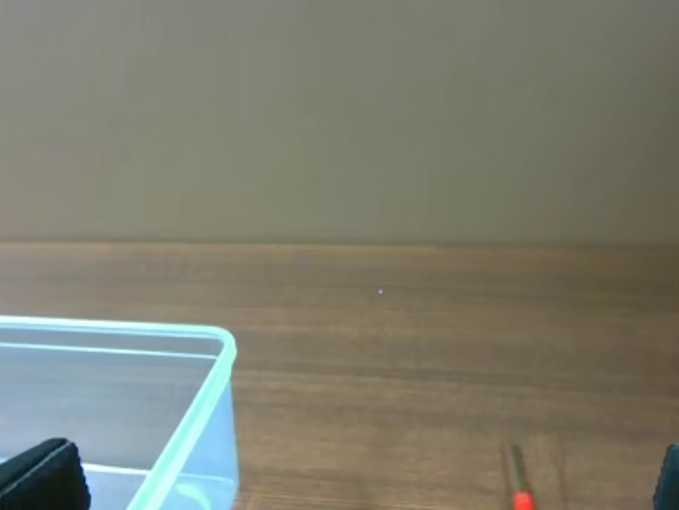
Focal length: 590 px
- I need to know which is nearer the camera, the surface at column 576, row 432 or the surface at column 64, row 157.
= surface at column 576, row 432
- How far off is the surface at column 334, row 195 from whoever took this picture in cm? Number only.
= 63.8
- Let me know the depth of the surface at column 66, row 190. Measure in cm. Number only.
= 68.7
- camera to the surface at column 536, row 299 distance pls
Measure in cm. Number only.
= 51.4
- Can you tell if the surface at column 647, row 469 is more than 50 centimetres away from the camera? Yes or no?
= no
